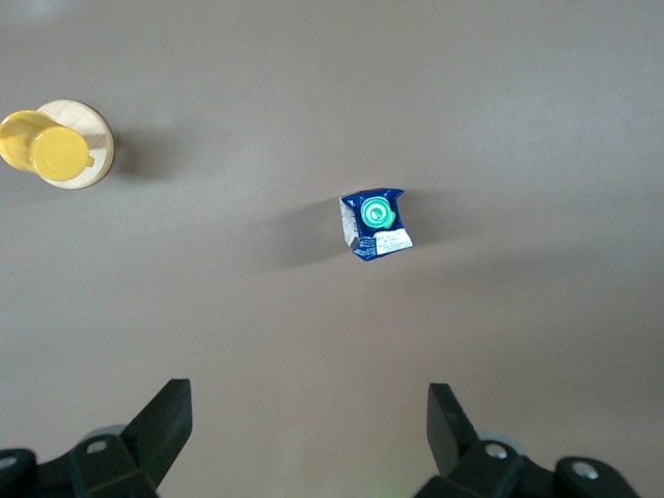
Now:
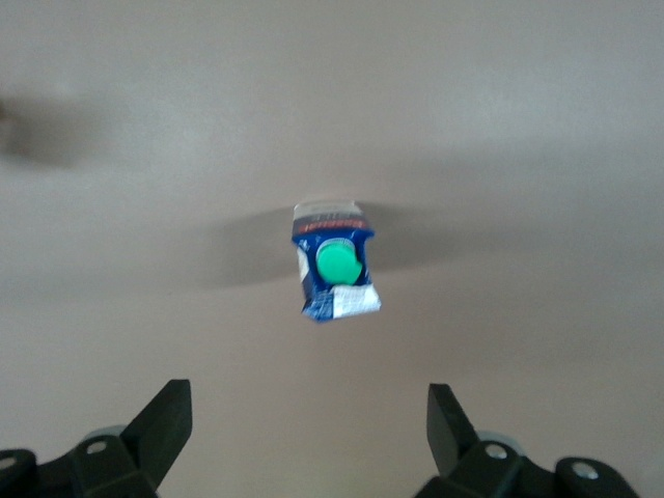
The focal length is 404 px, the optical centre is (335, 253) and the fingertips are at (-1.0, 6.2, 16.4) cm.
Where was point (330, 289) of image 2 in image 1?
[373, 235]
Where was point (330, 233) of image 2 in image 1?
[370, 194]
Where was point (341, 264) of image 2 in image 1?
[380, 213]
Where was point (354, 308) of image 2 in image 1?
[392, 247]
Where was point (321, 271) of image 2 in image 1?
[364, 219]
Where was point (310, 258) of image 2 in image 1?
[356, 212]
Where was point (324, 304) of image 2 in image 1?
[369, 246]
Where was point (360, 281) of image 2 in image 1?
[395, 226]
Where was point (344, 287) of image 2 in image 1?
[383, 233]
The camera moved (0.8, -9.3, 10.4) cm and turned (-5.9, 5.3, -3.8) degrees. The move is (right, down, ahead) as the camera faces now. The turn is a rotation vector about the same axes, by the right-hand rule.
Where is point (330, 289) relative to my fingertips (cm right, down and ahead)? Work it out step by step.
Same point in image 1: (373, 235)
Lens distortion: small
Corrected for the turn = (373, 235) rotated by (5.9, -5.3, 3.8) degrees = (338, 194)
Disparity in y = 194 - 289 = -95 px
Pixels from centre = 194 - 253 = -59 px
Depth = (focal length * move down - pixels from centre * move ahead) / disparity = (404 * (-9.3) - (-59) * 10.4) / (-95) = (-3757.2 - (-613.6)) / (-95) = -3143.6 / (-95) = 33.1 cm
Right of the camera = (x - centre x) * depth / focal length = (330 - 335) * 33.1 / 404 = -0.4 cm
Down from the camera = (y - centre y) * depth / focal length = (289 - 253) * 33.1 / 404 = 2.9 cm
Offset = (right, down, depth) - fingertips = (-0.4, 2.9, 33.1) - (-1.0, 6.2, 16.4) = (0.6, -3.3, 16.7) cm
Would the fingertips close on that exact spot? no
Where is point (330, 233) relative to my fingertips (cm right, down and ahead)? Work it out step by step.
Same point in image 1: (370, 194)
Lens distortion: small
Corrected for the turn = (370, 194) rotated by (5.9, -5.3, 3.8) degrees = (338, 152)
Disparity in y = 152 - 233 = -81 px
Pixels from centre = 152 - 253 = -101 px
Depth = (focal length * move down - pixels from centre * move ahead) / disparity = (404 * (-9.3) - (-101) * 10.4) / (-81) = (-3757.2 - (-1050.4)) / (-81) = -2706.8 / (-81) = 33.4 cm
Right of the camera = (x - centre x) * depth / focal length = (330 - 335) * 33.4 / 404 = -0.4 cm
Down from the camera = (y - centre y) * depth / focal length = (233 - 253) * 33.4 / 404 = -1.7 cm
Offset = (right, down, depth) - fingertips = (-0.4, -1.7, 33.4) - (-1.0, 6.2, 16.4) = (0.6, -7.9, 17.0) cm
Would the fingertips close on that exact spot? no
